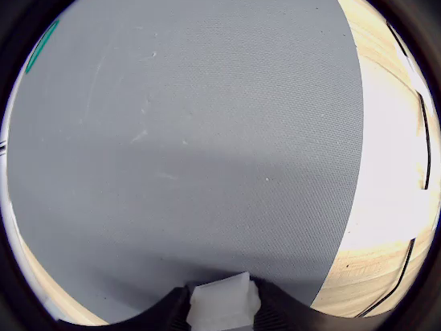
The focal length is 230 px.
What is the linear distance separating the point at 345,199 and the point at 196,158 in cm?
5.7

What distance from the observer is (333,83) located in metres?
0.07

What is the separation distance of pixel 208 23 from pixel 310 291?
122 millimetres

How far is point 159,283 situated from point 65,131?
0.09m

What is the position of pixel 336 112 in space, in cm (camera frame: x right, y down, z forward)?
(4.1, -1.9, 6.9)

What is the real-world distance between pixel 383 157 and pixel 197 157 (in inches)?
2.95

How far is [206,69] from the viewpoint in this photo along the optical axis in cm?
7.3

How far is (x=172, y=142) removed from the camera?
0.08 m

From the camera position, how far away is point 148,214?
0.08 m

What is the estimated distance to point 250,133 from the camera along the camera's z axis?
74 millimetres

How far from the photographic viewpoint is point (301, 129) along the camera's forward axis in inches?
2.81

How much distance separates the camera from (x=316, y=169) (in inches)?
2.83

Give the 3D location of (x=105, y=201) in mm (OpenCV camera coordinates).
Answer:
(-50, 15, 85)

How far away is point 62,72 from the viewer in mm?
84

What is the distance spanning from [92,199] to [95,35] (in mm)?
90

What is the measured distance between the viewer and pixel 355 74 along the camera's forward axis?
0.07 meters

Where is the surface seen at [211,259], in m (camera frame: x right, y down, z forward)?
(-0.003, 0.036, 0.081)
